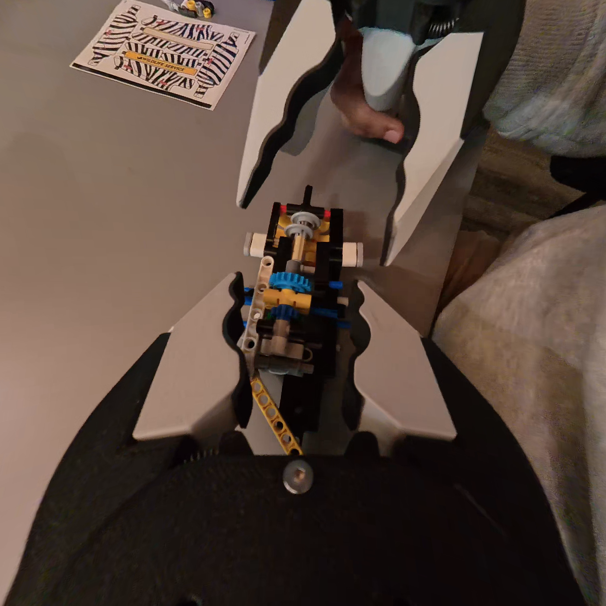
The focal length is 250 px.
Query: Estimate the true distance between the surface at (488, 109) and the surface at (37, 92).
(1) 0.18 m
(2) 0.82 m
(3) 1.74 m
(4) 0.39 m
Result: 4
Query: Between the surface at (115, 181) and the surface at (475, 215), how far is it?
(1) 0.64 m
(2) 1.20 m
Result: 2
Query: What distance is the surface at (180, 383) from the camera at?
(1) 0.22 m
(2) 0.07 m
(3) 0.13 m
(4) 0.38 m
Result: 2
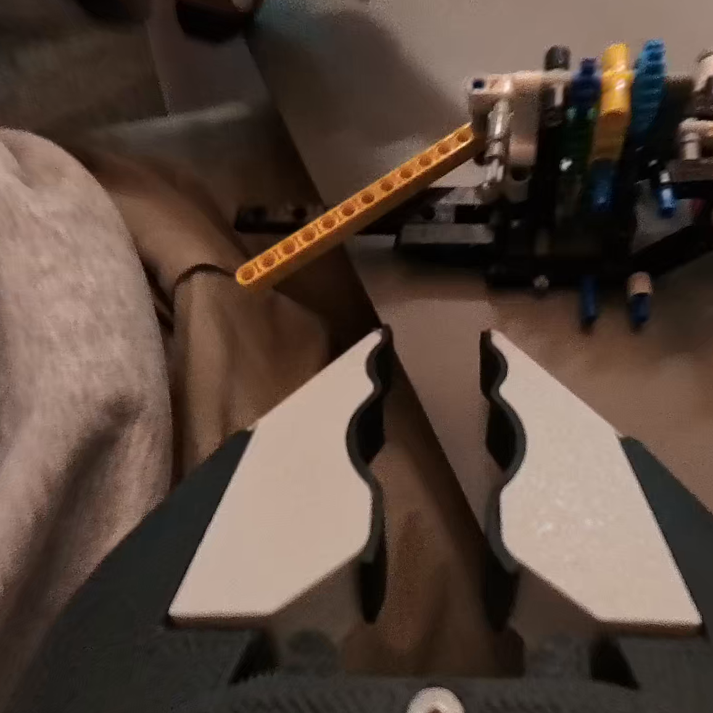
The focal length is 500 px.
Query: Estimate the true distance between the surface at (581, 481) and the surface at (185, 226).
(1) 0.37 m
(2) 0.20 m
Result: 2
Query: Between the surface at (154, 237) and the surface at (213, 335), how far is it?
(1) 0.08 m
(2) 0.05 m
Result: 2
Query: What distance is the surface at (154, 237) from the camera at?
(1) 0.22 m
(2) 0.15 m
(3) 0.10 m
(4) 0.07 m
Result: 1
